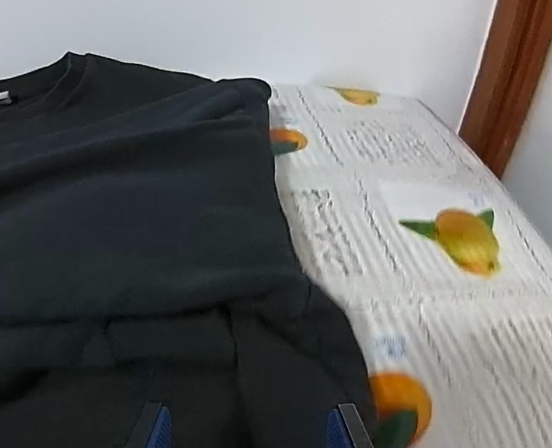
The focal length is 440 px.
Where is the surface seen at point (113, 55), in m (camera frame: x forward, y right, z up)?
(0.407, -0.156, 0.174)

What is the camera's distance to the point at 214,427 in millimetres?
154

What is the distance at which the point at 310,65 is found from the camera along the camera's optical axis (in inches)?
17.93

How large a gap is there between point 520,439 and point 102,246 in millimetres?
234

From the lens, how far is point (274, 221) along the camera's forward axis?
0.785 feet

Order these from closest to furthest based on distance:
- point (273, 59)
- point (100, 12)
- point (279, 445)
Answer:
point (279, 445), point (100, 12), point (273, 59)

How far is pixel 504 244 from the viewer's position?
0.980 ft

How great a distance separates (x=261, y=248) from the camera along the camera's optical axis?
22.3 cm

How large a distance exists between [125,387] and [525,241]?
295mm

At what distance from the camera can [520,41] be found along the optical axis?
43.0 centimetres

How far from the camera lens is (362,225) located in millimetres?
289

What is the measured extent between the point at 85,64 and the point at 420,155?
12.59 inches

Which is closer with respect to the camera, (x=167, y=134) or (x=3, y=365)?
(x=3, y=365)

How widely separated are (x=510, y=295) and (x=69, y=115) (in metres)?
0.366

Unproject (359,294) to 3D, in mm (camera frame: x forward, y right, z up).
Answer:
(239, 46, -37)

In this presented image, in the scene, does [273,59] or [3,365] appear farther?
[273,59]

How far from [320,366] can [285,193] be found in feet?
0.497

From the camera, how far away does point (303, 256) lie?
25.7 cm

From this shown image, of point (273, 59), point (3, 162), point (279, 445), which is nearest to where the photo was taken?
point (279, 445)

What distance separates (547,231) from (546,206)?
0.027m

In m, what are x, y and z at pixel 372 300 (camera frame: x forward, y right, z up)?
(0.236, 0.052, -0.040)

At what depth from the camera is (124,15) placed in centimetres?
38.6

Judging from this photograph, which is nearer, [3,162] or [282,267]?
[282,267]
